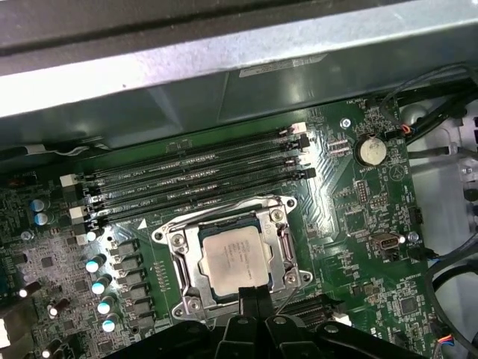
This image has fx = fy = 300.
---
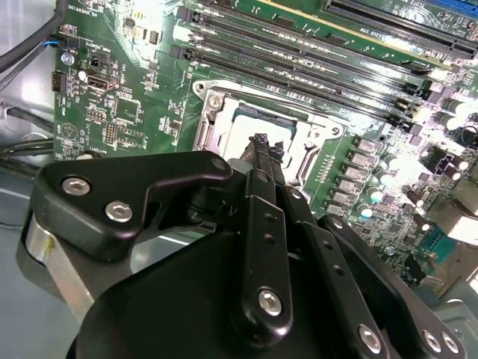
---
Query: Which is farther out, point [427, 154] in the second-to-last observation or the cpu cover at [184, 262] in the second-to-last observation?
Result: point [427, 154] in the second-to-last observation
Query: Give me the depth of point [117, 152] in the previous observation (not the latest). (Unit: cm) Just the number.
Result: 19.6
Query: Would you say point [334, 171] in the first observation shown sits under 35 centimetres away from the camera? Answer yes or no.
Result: Yes.
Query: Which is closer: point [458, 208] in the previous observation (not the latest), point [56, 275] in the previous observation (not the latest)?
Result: point [56, 275] in the previous observation (not the latest)
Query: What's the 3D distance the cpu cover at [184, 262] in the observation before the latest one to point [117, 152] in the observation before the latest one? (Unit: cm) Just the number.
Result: 8.6
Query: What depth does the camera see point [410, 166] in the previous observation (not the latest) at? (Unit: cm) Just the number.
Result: 22.1
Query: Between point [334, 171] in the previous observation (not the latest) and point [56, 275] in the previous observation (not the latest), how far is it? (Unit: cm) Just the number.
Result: 20.4
